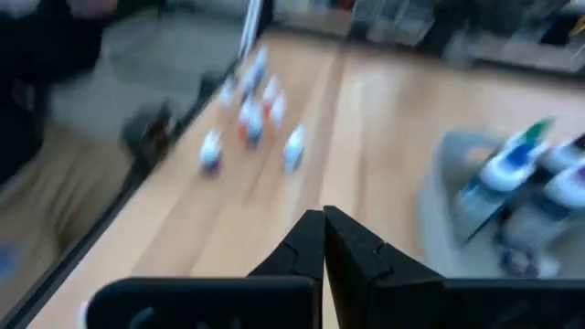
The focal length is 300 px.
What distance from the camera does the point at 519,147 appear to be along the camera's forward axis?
0.743 feet

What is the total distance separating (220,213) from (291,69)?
0.338 meters

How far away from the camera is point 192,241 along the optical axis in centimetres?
26.9

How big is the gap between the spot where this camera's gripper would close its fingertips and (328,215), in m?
0.014

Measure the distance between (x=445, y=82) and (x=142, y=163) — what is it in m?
0.536

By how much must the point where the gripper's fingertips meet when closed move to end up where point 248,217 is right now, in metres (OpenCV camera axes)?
(-0.056, 0.034, 0.185)

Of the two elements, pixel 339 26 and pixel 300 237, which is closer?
pixel 300 237

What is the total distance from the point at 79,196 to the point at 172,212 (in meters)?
0.406

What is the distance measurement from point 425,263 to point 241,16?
611 millimetres

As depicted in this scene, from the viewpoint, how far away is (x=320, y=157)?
371mm

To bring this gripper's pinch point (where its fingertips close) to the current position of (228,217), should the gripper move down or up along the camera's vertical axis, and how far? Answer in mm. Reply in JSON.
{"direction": "down", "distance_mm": 33}

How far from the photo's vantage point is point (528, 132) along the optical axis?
0.249 metres

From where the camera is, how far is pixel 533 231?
0.833 ft

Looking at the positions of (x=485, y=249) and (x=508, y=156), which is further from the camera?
(x=485, y=249)

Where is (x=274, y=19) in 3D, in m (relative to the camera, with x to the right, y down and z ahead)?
(-0.043, -0.326, 0.660)

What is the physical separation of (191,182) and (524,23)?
478mm

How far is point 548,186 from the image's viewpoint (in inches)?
9.33

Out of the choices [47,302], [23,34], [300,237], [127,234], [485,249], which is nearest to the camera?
[300,237]

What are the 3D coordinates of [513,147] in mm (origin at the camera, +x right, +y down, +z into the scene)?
(175, -14, 234)

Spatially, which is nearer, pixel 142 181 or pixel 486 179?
pixel 486 179

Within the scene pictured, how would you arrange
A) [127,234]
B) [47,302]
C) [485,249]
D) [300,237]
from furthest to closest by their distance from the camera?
[485,249] → [127,234] → [47,302] → [300,237]

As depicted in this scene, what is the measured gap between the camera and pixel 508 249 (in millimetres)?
279

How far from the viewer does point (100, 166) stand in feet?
1.996

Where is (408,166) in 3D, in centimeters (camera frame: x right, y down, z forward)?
(14.4, 0.2, 37.4)

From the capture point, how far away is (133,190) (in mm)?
305

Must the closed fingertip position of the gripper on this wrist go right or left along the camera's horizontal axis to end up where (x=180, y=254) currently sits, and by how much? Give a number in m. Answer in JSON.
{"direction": "left", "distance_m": 0.110}

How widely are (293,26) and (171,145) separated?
435 millimetres
